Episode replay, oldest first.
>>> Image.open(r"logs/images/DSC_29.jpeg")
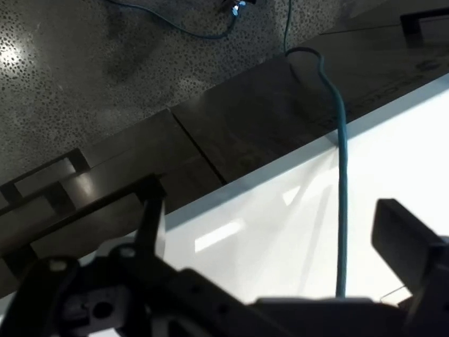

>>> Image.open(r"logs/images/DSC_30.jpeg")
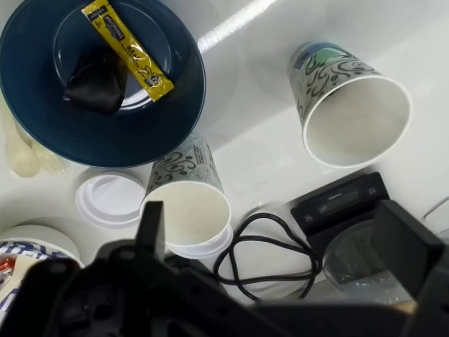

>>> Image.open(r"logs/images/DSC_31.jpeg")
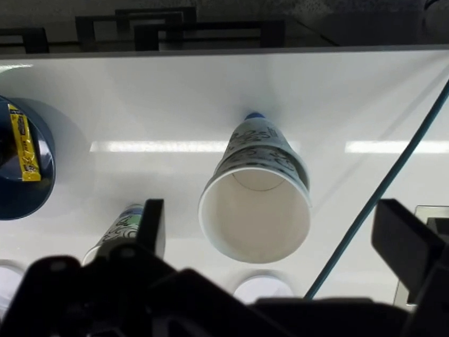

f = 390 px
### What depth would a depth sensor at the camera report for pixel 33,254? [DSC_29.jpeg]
47.8 cm.

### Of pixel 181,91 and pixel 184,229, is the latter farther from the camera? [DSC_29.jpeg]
nope

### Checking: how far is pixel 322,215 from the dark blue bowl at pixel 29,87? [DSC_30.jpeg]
Somewhere around 37.8 cm.

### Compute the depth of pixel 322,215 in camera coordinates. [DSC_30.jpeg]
The camera is 52.2 cm from pixel 322,215.

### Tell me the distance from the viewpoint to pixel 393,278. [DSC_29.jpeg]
48.3 cm.

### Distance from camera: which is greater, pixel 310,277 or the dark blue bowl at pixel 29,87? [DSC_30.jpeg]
Pixel 310,277 is farther.

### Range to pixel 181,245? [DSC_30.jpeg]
It's roughly 37.7 cm from the lens.

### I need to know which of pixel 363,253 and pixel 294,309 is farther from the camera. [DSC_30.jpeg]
It would be pixel 363,253.

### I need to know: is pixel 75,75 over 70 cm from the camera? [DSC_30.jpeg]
nope

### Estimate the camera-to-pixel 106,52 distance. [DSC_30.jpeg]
Approximately 35.7 cm.

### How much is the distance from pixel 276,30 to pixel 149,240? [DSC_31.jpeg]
About 49.1 cm.

